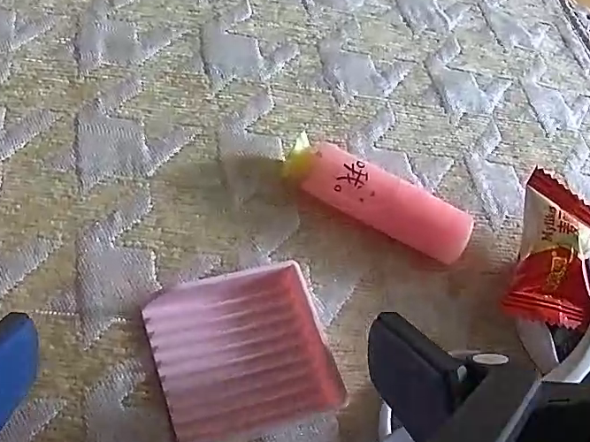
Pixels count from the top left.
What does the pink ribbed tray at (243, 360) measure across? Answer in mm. 43 millimeters
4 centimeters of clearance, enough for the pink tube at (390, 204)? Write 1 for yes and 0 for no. 1
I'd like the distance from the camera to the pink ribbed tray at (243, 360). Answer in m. 0.16 meters
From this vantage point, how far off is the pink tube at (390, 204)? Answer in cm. 19 centimeters
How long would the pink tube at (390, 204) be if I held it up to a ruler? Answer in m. 0.06 meters
